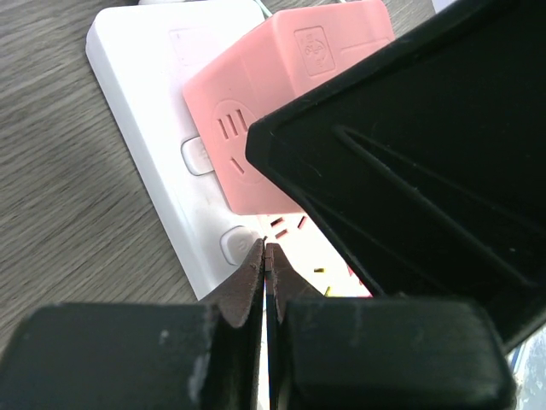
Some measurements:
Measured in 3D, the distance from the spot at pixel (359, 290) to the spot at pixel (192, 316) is 0.17 m.
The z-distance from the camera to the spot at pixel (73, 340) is 0.03 m.
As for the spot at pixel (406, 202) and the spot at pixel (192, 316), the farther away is the spot at pixel (406, 202).
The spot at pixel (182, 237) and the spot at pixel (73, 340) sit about 0.11 m from each other.
